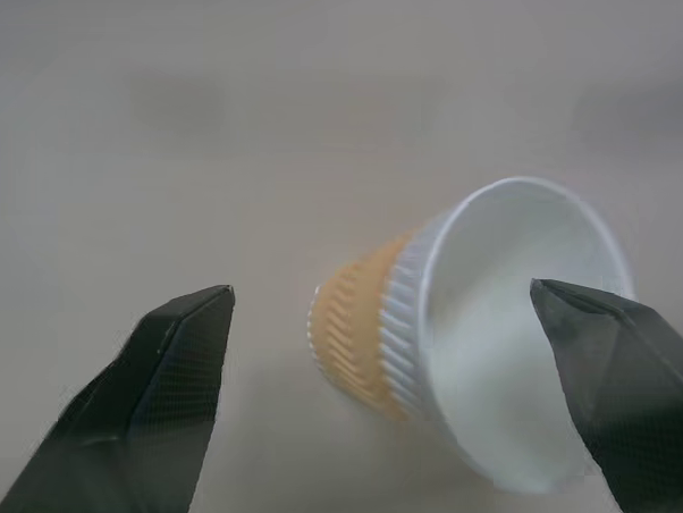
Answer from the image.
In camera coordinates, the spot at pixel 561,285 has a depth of 9.3 centimeters.
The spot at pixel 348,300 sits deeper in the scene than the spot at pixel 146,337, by 7.6 centimeters.
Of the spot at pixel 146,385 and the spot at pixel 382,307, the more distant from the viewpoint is the spot at pixel 382,307.
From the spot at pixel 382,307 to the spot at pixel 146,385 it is 6.8 centimeters.
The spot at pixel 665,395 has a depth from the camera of 6.3 centimeters.
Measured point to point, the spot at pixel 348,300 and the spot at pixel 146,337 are 8.3 centimeters apart.
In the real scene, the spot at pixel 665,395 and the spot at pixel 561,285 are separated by 3.4 centimeters, point to point.
